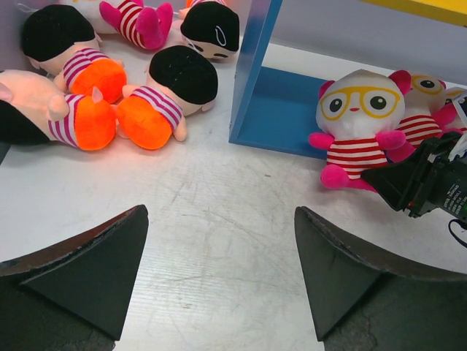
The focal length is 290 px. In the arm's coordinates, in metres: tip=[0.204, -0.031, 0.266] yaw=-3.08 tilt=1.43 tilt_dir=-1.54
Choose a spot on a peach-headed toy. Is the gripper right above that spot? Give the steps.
Peach-headed toy: at (39, 115)
Spot straight below the gripper: (190, 293)
Gap right in the image ≈ -0.215 m
Gap up in the image ≈ 0.191 m
Image right, in the arm's axes = (cos(yaw), sin(yaw)) = (cos(-3.08), sin(-3.08)) = (-0.998, -0.062)
Image up, in the arm's axes = (-sin(yaw), cos(yaw)) = (0.062, -0.998)
Move = gap right · image right + gap up · image up = -0.215 · (-0.998, -0.062) + 0.191 · (0.062, -0.998) = (0.226, -0.177) m
Target = tip + move = (0.204, -0.031) + (0.226, -0.177) = (0.430, -0.208) m
Distance to move = √(0.226² + (-0.177)²) = 0.287 m
Lined up (within 0.02 m)? 0.287 ≥ 0.02, so no
